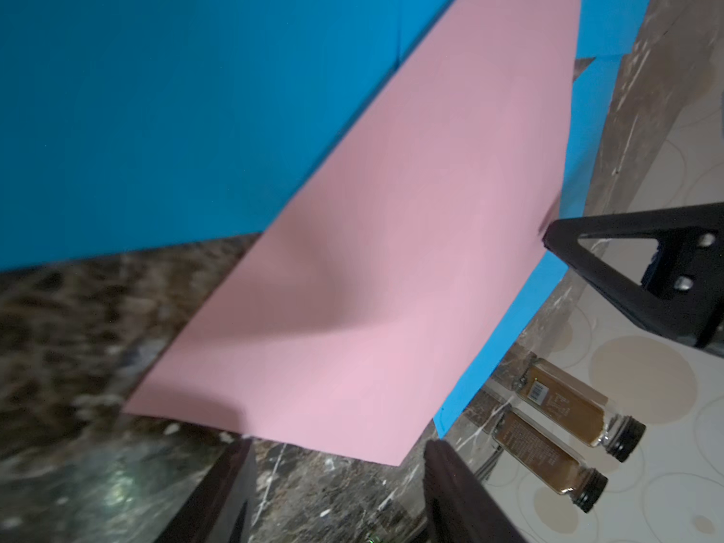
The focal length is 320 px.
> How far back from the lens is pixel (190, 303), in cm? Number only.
7
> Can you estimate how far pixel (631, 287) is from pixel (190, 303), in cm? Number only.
21
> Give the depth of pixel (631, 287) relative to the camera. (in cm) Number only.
18
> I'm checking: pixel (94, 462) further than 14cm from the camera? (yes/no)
no
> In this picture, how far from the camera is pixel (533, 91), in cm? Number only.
13
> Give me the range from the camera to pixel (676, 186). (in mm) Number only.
434
